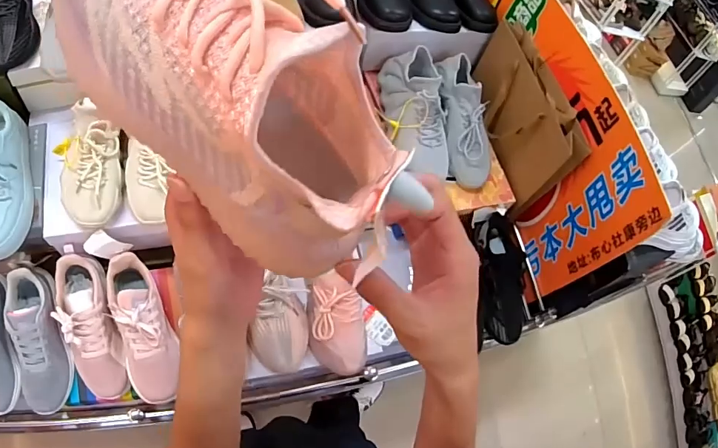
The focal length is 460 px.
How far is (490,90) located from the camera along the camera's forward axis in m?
0.854

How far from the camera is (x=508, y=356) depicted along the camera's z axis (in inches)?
70.53

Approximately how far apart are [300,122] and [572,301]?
2.477 feet

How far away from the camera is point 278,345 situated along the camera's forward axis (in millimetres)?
670

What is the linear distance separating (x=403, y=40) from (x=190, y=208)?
0.683 m

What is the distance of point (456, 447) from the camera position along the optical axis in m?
0.335

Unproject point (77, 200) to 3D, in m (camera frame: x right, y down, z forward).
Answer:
(-0.391, -0.034, 0.550)

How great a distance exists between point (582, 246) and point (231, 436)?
67.2 centimetres

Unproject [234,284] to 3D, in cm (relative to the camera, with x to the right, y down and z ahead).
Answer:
(-8.2, 4.1, 29.2)

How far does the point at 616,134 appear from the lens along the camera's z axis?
647mm

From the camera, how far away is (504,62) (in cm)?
80.4

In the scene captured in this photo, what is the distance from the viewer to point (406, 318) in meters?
0.263

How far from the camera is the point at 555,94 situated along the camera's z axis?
2.494 ft

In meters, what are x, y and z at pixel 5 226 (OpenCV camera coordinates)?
(-0.483, 0.005, 0.494)

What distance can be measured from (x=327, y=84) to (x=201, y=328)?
181 mm

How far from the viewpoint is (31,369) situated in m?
0.522
